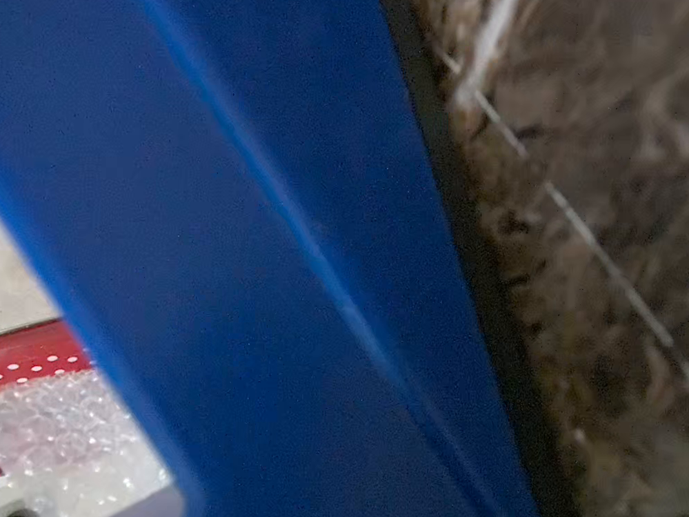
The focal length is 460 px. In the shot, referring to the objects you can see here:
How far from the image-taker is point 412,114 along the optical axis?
6.4 centimetres

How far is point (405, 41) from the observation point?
6.8 centimetres

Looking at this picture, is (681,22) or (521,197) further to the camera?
(521,197)

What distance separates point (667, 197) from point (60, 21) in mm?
67

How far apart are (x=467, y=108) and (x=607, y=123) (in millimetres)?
23

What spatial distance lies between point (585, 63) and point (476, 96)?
0.018 metres

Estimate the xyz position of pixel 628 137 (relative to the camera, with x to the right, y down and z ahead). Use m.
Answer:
(0.028, -0.011, 0.042)

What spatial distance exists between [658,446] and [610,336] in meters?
0.012

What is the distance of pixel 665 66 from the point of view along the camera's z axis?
38 millimetres

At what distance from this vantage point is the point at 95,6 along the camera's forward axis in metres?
0.059

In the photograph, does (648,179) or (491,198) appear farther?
(491,198)

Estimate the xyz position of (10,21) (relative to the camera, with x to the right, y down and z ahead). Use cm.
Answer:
(-3.5, -2.4, 5.9)

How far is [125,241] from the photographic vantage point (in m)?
0.059

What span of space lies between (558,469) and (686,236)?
0.118 ft

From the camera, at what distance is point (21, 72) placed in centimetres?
5.9

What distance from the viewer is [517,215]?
0.193 feet

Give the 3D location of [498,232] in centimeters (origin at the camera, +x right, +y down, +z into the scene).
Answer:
(2.2, -0.3, 6.3)

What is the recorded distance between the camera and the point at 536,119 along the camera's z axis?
53mm

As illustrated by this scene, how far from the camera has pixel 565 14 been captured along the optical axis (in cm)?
4.7
